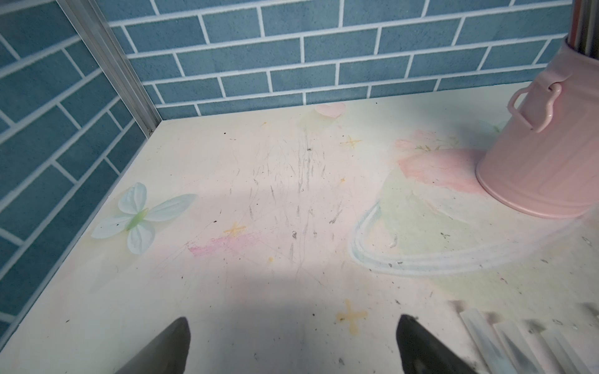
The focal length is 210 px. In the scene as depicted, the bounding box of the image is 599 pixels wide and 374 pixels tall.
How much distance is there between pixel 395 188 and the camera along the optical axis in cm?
23.4

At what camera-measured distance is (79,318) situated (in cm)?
17.5

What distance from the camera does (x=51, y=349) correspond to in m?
0.16

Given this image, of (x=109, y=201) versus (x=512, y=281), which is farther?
(x=109, y=201)

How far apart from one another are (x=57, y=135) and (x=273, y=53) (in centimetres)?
32.9

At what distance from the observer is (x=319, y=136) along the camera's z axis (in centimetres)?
31.0

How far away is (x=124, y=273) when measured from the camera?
7.75 inches

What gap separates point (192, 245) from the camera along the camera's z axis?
0.21 meters

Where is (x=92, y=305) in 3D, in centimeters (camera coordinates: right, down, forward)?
(-17.3, 8.6, 18.0)

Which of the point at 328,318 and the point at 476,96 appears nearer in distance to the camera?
the point at 328,318

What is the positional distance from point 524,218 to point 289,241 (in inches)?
8.61

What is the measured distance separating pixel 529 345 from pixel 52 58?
564 mm

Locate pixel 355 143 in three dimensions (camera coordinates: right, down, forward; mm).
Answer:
(86, -72, 291)

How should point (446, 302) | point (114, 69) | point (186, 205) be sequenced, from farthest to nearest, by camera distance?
point (114, 69), point (186, 205), point (446, 302)

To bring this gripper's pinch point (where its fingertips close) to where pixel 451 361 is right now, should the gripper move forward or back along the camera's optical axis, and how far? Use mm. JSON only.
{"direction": "back", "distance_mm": 29}

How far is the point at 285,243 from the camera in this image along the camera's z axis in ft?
0.66

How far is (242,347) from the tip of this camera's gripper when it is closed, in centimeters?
8.3

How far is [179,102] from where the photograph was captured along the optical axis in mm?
419

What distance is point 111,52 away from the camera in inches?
13.63

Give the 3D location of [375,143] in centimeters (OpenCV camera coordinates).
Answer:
(11.1, -7.1, 28.4)

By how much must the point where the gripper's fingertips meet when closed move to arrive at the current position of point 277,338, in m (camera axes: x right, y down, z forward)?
(-0.012, 0.044, 0.057)

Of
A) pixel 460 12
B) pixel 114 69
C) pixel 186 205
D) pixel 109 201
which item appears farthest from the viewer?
pixel 114 69

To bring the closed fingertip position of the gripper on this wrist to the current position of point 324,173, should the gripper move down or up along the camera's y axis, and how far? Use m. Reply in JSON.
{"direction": "up", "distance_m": 0.080}

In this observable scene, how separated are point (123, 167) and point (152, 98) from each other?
0.460 ft

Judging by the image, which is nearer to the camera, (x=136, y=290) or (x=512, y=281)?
(x=512, y=281)

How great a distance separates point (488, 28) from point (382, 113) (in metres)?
0.21

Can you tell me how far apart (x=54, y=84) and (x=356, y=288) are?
0.44 meters
